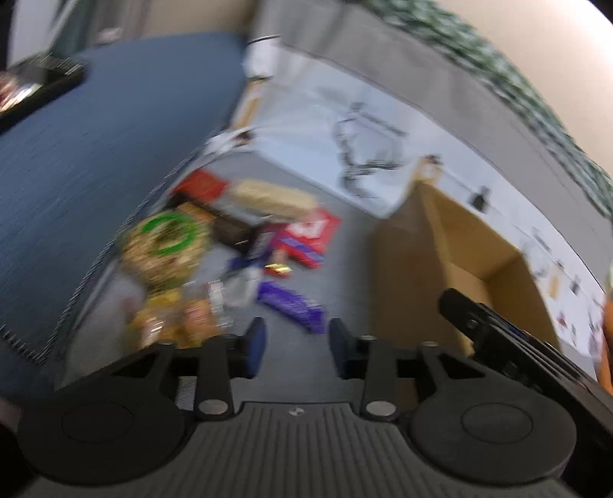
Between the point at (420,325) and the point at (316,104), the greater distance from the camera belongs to the point at (316,104).
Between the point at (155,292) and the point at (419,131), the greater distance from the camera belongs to the point at (419,131).
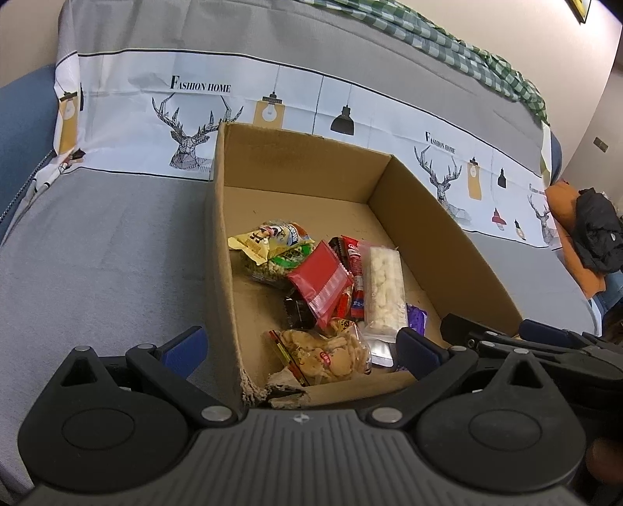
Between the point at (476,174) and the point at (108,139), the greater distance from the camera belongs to the point at (476,174).
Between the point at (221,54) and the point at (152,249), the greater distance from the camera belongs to the point at (221,54).
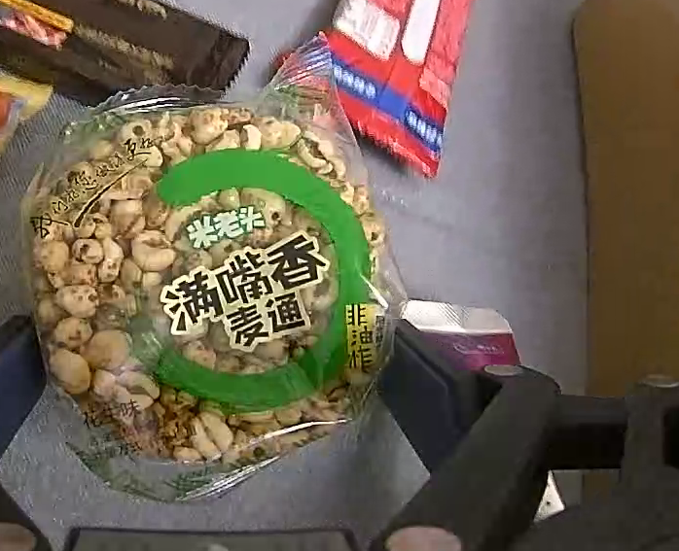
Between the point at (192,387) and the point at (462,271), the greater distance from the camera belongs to the point at (462,271).
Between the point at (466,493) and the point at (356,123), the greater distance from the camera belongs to the point at (356,123).
